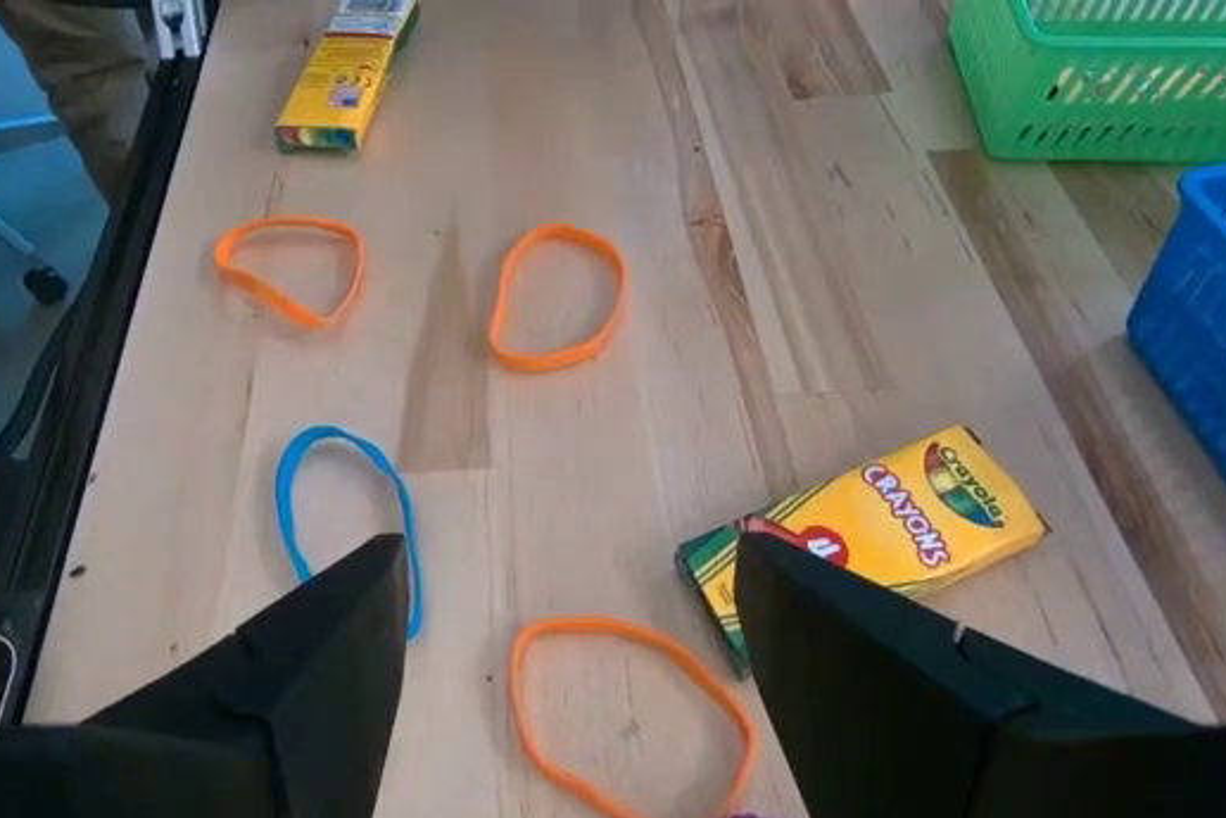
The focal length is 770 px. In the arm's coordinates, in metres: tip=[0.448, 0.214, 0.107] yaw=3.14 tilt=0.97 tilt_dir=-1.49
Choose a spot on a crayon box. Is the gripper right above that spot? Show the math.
Crayon box: at (868, 533)
Where the gripper would land: (606, 738)
Error right in the picture ≈ 0.076 m
Error up in the picture ≈ 0.049 m
Picture right, in the arm's axes = (cos(yaw), sin(yaw)) = (cos(3.14), sin(3.14)) = (-1.000, 0.002)
Picture up, in the arm's axes = (-sin(yaw), cos(yaw)) = (-0.002, -1.000)
Move = error right × picture right + error up × picture up = 0.076 × (-1.000, 0.002) + 0.049 × (-0.002, -1.000) = (-0.076, -0.049) m
New position = tip + move = (0.448, 0.214) + (-0.076, -0.049) = (0.372, 0.165) m
Distance to move = √((-0.076)² + (-0.049)²) = 0.090 m
Lined up (within 0.02 m)? 0.090 ≥ 0.02, so no
